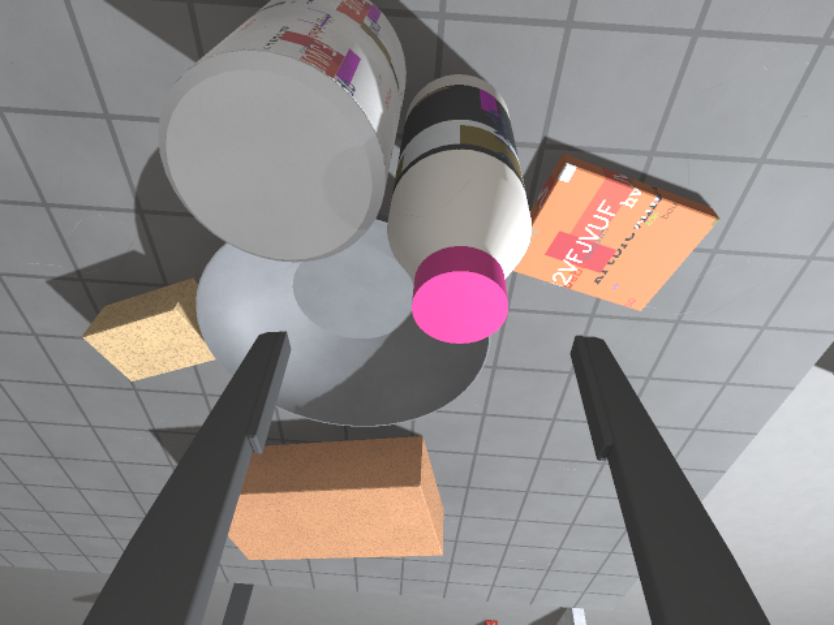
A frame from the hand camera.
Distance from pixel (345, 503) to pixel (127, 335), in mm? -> 217
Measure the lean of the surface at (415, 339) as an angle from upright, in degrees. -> 64
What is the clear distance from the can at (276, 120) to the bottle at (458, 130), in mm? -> 4
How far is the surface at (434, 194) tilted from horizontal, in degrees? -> 64
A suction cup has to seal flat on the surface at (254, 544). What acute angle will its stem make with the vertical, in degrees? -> 0
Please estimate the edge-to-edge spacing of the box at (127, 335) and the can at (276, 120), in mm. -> 130
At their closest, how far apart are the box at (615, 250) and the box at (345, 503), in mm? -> 194
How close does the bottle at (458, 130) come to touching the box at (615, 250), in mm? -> 30
